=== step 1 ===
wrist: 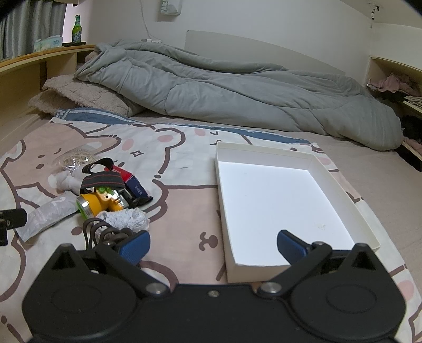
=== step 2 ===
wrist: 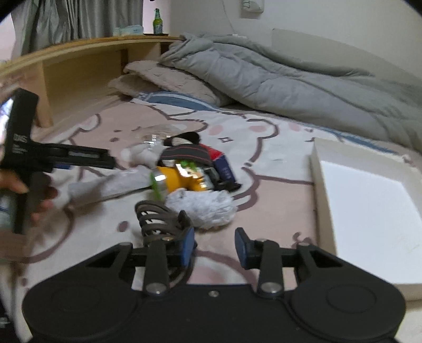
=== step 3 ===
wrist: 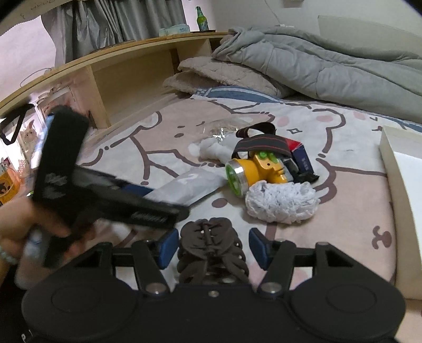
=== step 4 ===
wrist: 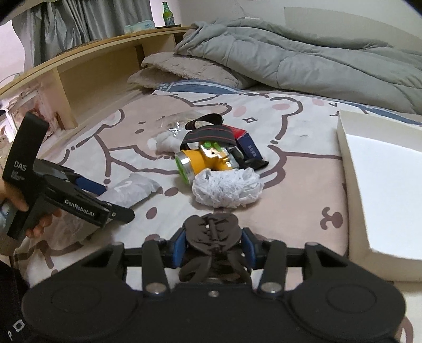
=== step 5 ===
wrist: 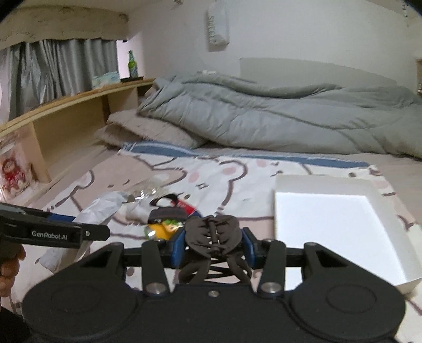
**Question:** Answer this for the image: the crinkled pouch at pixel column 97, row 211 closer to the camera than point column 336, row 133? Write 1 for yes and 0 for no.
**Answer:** 1

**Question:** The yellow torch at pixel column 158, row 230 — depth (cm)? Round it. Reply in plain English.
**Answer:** The range from the camera to the yellow torch at pixel column 158, row 230 is 33 cm.

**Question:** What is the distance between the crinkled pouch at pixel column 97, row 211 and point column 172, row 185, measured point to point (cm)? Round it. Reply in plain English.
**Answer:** Between the crinkled pouch at pixel column 97, row 211 and point column 172, row 185, the distance is 37 cm.

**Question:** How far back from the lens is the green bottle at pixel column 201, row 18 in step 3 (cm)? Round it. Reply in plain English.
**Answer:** Judging by eye, the green bottle at pixel column 201, row 18 in step 3 is 101 cm from the camera.

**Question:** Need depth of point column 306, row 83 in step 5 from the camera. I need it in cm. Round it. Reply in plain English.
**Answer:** Along the camera's viewing axis, point column 306, row 83 in step 5 is 104 cm out.

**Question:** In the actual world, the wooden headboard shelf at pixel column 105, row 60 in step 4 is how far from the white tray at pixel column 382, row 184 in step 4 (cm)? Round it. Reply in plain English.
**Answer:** The wooden headboard shelf at pixel column 105, row 60 in step 4 and the white tray at pixel column 382, row 184 in step 4 are 122 cm apart.

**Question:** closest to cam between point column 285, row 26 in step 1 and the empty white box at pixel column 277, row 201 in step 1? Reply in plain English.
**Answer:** Depth-wise, of point column 285, row 26 in step 1 and the empty white box at pixel column 277, row 201 in step 1, the nearer is the empty white box at pixel column 277, row 201 in step 1.

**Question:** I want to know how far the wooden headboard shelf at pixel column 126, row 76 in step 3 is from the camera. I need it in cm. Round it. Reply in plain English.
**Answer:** The wooden headboard shelf at pixel column 126, row 76 in step 3 has a depth from the camera of 84 cm.

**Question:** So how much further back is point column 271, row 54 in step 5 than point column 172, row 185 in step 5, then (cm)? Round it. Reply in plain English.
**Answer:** Behind point column 172, row 185 in step 5, at a greater camera distance, sits point column 271, row 54 in step 5, by 47 cm.

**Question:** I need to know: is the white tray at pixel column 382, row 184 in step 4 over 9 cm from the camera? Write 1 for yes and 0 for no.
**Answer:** 1

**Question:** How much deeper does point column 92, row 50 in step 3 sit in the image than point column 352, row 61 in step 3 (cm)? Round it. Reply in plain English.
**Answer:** The camera's distance to point column 92, row 50 in step 3 is greater than its distance to point column 352, row 61 in step 3 by 16 cm.

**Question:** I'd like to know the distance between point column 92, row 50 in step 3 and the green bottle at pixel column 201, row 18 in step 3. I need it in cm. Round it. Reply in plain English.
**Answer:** The real-world distance between point column 92, row 50 in step 3 and the green bottle at pixel column 201, row 18 in step 3 is approximately 77 cm.

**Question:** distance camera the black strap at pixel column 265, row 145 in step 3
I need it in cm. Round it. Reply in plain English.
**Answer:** The depth at the black strap at pixel column 265, row 145 in step 3 is 23 cm.

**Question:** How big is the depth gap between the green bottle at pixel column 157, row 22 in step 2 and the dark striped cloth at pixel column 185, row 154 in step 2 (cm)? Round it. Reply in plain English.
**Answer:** Subtracting the depth of the dark striped cloth at pixel column 185, row 154 in step 2 from that of the green bottle at pixel column 157, row 22 in step 2 gives 72 cm.

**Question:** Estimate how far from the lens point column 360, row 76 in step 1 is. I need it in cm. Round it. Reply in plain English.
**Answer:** Along the camera's viewing axis, point column 360, row 76 in step 1 is 109 cm out.

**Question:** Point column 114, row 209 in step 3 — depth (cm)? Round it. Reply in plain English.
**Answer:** The distance between the camera and point column 114, row 209 in step 3 comes out to 14 cm.

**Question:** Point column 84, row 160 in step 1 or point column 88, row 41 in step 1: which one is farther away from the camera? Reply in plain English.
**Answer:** Between point column 88, row 41 in step 1 and point column 84, row 160 in step 1, the one that lies farther from the camera is point column 88, row 41 in step 1.

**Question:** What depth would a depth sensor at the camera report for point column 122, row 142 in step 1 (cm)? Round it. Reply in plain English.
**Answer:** Looking through the camera, point column 122, row 142 in step 1 is about 50 cm away.

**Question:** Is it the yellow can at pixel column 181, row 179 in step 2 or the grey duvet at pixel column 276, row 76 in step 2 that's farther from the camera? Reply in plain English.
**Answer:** Comparing the grey duvet at pixel column 276, row 76 in step 2 and the yellow can at pixel column 181, row 179 in step 2, the more distant object is the grey duvet.

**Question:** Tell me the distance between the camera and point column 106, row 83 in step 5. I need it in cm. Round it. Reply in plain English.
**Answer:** Point column 106, row 83 in step 5 is at a depth of 91 cm.

